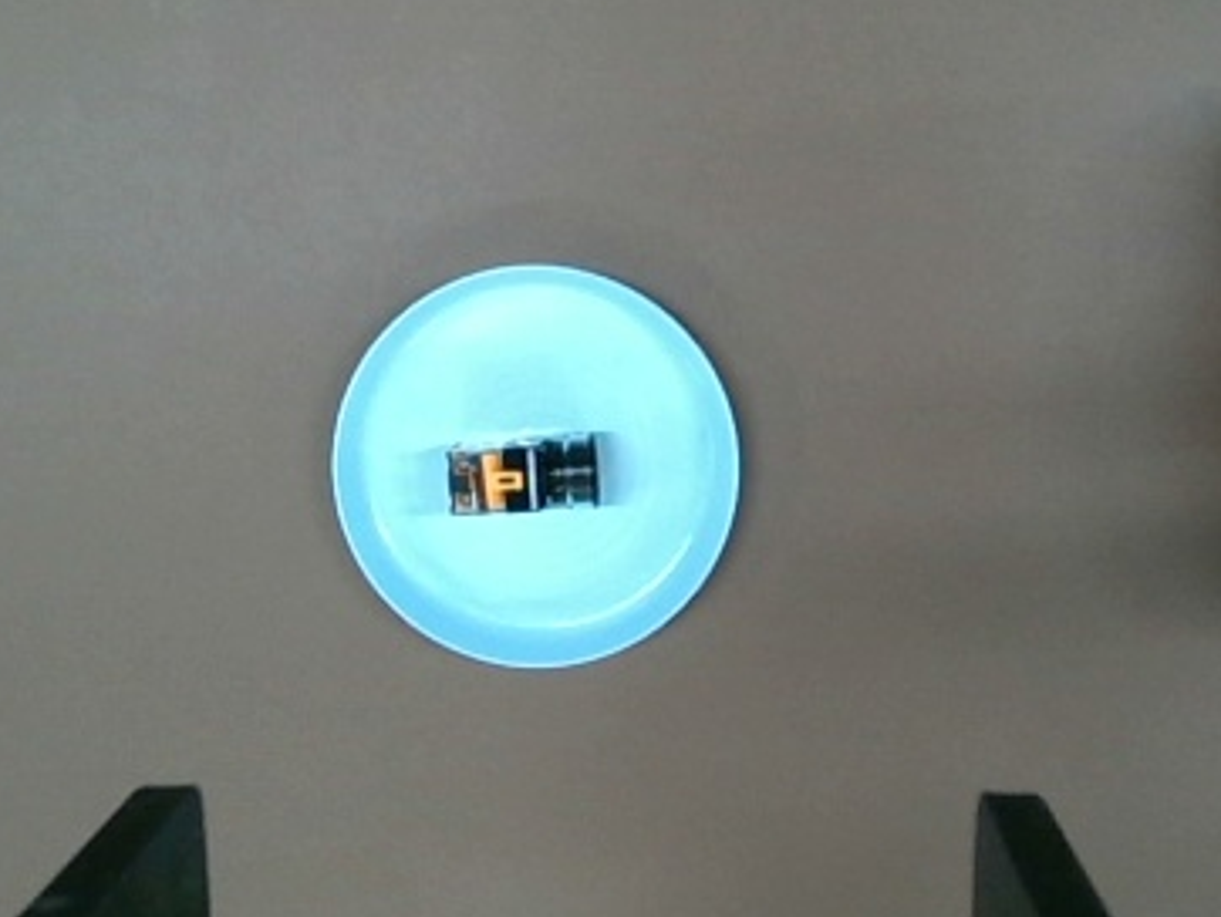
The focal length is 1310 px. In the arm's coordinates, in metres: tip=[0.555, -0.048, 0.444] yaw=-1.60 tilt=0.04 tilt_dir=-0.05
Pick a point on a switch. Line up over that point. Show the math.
Switch: at (521, 473)
Spot straight below the gripper: (651, 462)
Gap right in the picture ≈ -0.057 m
Gap up in the picture ≈ 0.000 m
Picture right, in the arm's axes = (cos(yaw), sin(yaw)) = (cos(-1.60), sin(-1.60)) = (-0.029, -1.000)
Picture up, in the arm's axes = (-sin(yaw), cos(yaw)) = (1.000, -0.029)
Move = gap right × picture right + gap up × picture up = -0.057 × (-0.029, -1.000) + 0.000 × (1.000, -0.029) = (0.002, 0.057) m
Goal = tip + move = (0.555, -0.048) + (0.002, 0.057) = (0.557, 0.009) m
Length of the move = √(0.002² + 0.057²) = 0.057 m
Already lined up (within 0.02 m)? 0.057 ≥ 0.02, so no
